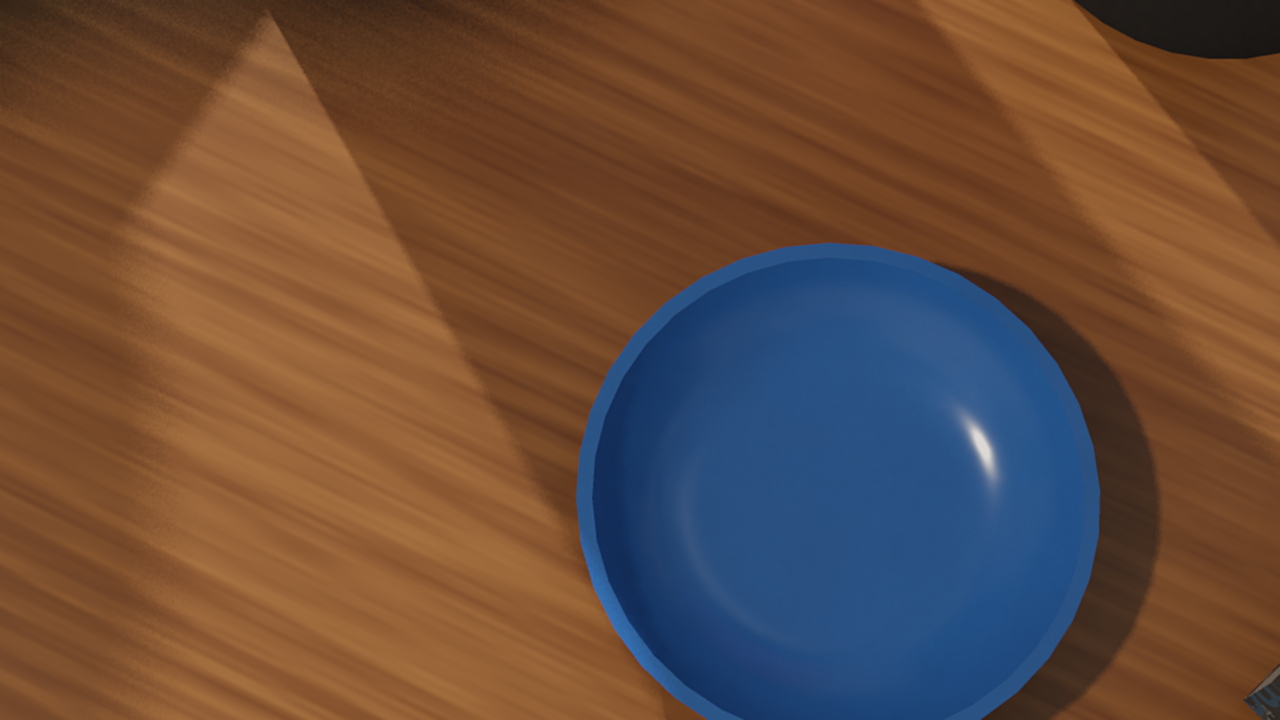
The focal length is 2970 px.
est. distance the bowl at (838, 492) to the spot at pixel (588, 530): 5.3 centimeters
est. distance the spot at pixel (776, 351) to the spot at pixel (735, 620): 5.4 centimeters
est. distance the spot at pixel (896, 517) to the spot at pixel (893, 11): 10.7 centimeters
est. distance the spot at pixel (729, 353) to the spot at pixel (954, 703): 8.2 centimeters
the spot at pixel (729, 353) z-depth: 58.2 centimeters
the bowl at (838, 492) distance to camera: 58.0 centimeters
